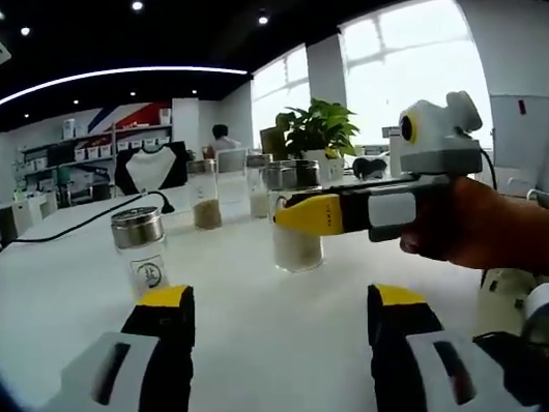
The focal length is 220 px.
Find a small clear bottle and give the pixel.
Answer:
(141,251)

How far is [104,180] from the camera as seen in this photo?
3616 mm

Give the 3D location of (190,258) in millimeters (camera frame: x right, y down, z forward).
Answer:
(-110, 69, 264)

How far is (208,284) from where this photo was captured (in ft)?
0.677

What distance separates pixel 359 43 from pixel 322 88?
842 millimetres

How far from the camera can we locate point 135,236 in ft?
0.442

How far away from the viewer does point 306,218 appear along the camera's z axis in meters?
0.143

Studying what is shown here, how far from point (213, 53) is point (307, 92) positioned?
6.413 ft

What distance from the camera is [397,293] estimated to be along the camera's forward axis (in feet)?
0.297

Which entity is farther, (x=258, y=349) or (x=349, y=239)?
(x=349, y=239)

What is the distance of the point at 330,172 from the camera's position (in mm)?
876

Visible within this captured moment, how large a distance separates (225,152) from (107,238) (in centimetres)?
236.0

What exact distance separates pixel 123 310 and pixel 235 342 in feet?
0.378

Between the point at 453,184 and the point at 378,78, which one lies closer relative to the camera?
the point at 453,184

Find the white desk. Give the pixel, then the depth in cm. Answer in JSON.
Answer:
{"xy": [255, 318], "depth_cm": 15.5}

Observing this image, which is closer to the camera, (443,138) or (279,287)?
(443,138)

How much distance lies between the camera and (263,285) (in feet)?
0.662

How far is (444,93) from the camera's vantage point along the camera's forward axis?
55.97 inches

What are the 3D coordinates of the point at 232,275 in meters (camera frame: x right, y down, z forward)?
(-0.045, 0.075, 0.221)
